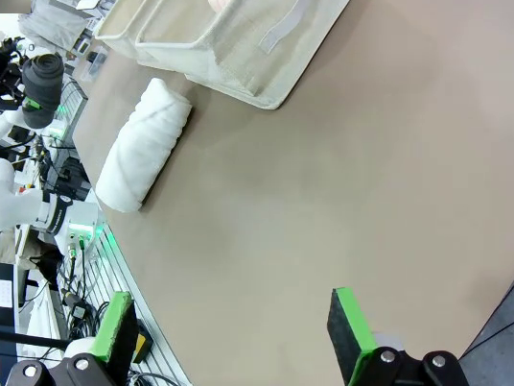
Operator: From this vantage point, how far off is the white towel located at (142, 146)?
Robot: 51.4cm
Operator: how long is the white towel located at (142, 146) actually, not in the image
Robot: 20.8cm
